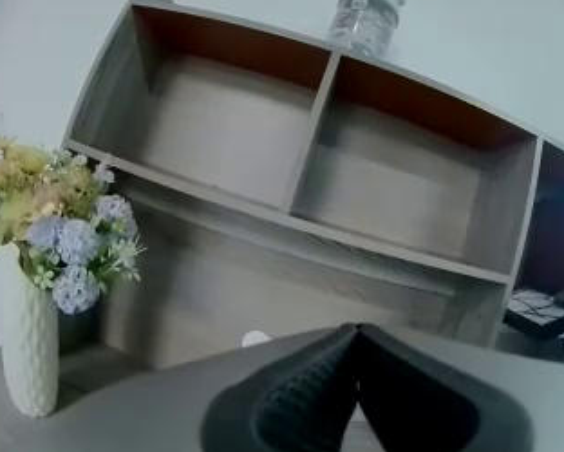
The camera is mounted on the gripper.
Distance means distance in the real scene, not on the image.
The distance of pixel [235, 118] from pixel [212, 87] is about 71 mm.
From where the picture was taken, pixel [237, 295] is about 449 mm away.
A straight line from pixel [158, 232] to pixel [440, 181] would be 479 mm long.
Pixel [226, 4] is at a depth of 421 mm.
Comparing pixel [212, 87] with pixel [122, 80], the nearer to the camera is pixel [122, 80].
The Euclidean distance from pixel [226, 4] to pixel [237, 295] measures 515 mm.
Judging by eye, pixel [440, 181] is 406 mm from the camera.
